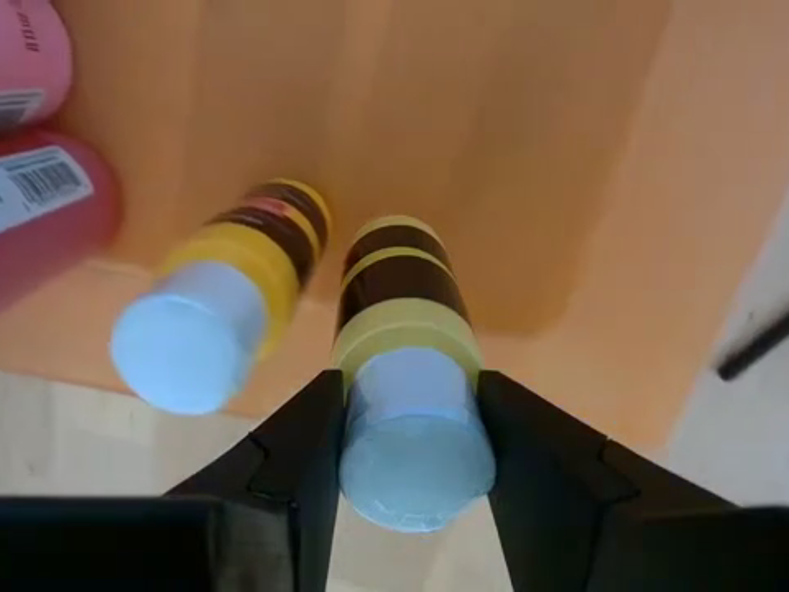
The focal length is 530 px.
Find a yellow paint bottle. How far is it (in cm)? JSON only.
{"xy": [201, 328], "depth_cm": 10.1}
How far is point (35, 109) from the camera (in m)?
0.167
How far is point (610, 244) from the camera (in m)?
0.188
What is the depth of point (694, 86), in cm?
16.6
